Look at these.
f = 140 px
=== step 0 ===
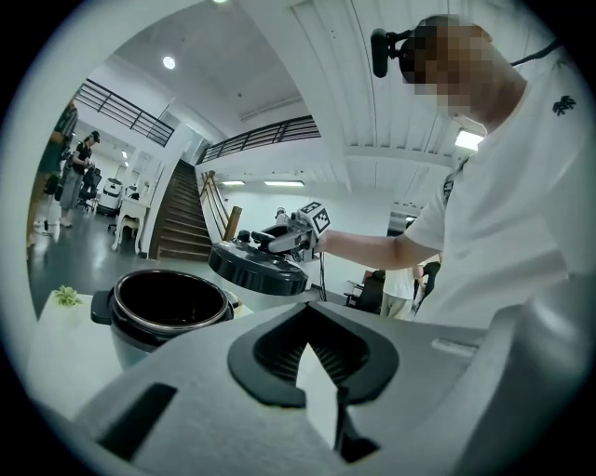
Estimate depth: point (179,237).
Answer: 7.6 feet.
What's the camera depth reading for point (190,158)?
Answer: 15.1 feet.
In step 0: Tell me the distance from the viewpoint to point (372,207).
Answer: 9.6 feet.
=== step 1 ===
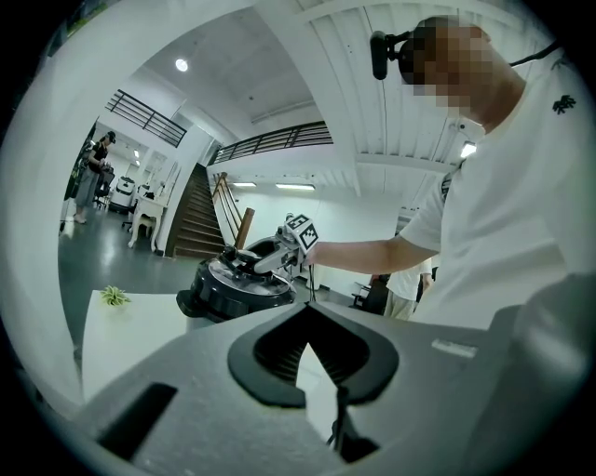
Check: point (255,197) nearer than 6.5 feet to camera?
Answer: No.
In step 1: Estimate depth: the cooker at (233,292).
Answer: 0.7 feet.
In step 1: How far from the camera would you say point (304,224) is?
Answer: 1.2 feet.
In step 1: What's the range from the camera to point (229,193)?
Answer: 12.1 feet.
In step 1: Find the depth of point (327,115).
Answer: 4.5 feet.
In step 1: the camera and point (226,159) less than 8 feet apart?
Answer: No.
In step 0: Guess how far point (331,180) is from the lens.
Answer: 10.8 feet.
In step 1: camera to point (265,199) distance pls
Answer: 14.9 feet.
